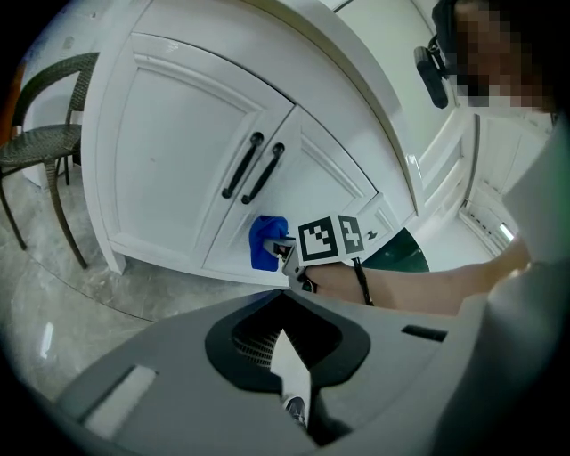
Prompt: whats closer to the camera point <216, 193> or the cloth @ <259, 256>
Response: point <216, 193>

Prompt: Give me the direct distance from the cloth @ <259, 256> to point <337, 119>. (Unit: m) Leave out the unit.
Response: 0.313

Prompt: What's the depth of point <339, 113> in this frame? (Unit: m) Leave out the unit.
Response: 0.175

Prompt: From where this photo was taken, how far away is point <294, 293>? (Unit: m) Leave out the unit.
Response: 0.098

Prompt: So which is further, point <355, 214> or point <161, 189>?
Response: point <355, 214>

